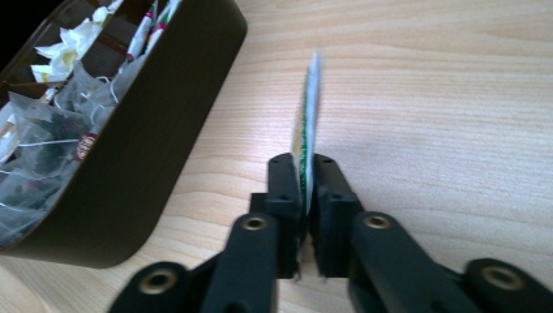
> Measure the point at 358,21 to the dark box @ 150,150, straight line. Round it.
17 cm
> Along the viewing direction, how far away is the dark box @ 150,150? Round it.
18 cm
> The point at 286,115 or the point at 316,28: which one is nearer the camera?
the point at 286,115
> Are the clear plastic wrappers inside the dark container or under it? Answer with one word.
Inside
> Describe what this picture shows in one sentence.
A black gripper holds a thin, flat item upright over a light wooden surface, beside a dark brown container filled with clear wrappers and small packets.
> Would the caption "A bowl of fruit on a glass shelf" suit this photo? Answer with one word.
No
